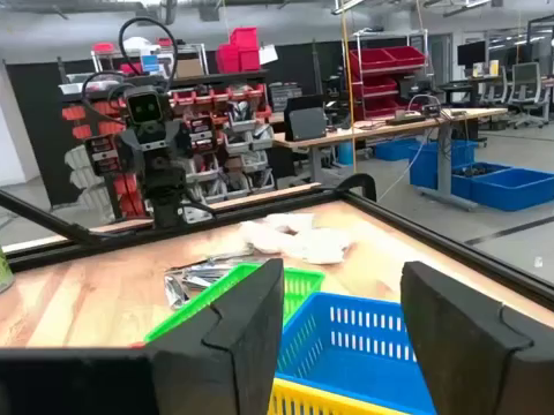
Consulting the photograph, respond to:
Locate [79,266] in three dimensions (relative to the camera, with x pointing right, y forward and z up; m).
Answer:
(-0.327, 0.642, -0.099)

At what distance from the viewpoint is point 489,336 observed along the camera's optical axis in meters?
0.061

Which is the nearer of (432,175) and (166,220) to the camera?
(166,220)

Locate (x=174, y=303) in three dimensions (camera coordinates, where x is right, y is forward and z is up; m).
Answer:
(-0.127, 0.478, -0.121)

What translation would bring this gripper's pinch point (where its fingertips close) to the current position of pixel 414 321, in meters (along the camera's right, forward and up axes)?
(0.016, -0.016, -0.010)

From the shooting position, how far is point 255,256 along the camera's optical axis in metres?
0.597

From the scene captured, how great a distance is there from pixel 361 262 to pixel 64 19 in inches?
173.47

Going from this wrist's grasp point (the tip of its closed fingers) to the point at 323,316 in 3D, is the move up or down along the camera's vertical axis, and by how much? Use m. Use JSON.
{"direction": "down", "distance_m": 0.091}

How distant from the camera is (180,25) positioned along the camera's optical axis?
4057 millimetres

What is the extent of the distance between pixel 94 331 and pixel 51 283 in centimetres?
19.8

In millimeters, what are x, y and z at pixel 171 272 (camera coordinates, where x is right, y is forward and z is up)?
(-156, 569, -97)

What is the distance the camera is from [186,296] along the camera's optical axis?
498mm

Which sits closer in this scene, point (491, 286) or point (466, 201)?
point (491, 286)

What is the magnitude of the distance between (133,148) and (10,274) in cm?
29.0

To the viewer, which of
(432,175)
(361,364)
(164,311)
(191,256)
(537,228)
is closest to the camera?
(361,364)

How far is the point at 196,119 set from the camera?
7.314ft

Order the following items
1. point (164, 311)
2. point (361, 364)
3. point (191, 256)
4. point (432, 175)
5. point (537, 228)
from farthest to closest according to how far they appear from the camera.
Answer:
1. point (432, 175)
2. point (537, 228)
3. point (191, 256)
4. point (164, 311)
5. point (361, 364)

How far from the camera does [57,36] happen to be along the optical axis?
3817mm

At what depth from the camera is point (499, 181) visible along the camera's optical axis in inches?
108.64

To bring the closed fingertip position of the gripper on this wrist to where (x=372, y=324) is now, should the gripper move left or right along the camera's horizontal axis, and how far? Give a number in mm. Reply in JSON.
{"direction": "right", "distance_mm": 74}

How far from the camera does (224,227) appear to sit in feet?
2.459

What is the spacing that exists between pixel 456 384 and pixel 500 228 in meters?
2.643

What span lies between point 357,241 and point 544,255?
6.218 ft

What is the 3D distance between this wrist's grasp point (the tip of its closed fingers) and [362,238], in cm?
51.1

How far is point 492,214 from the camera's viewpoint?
2.510 meters

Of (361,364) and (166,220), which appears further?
(166,220)

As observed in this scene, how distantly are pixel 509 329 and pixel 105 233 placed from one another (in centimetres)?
74.3
